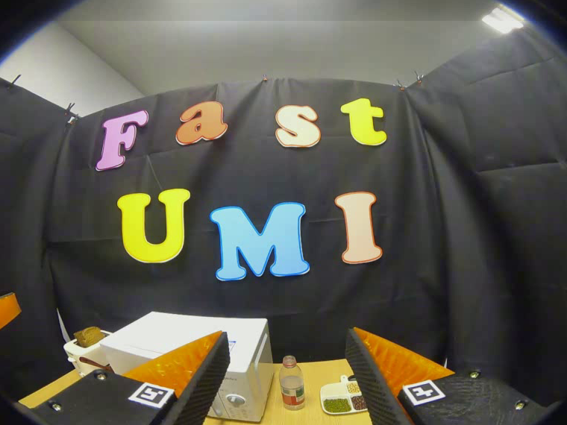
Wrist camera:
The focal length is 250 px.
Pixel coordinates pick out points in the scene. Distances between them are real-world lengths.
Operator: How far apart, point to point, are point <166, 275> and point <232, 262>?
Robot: 27.8 centimetres
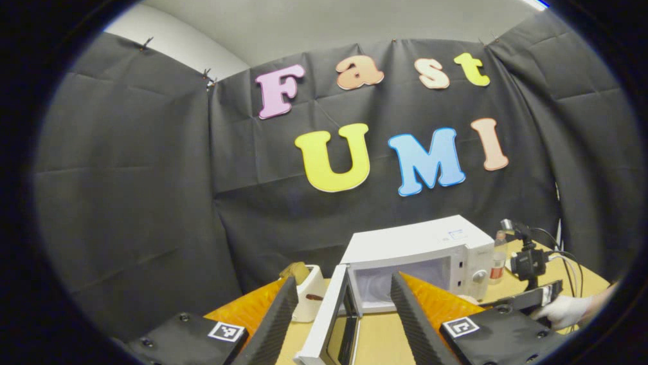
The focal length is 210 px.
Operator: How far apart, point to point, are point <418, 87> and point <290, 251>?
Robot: 122.0 centimetres
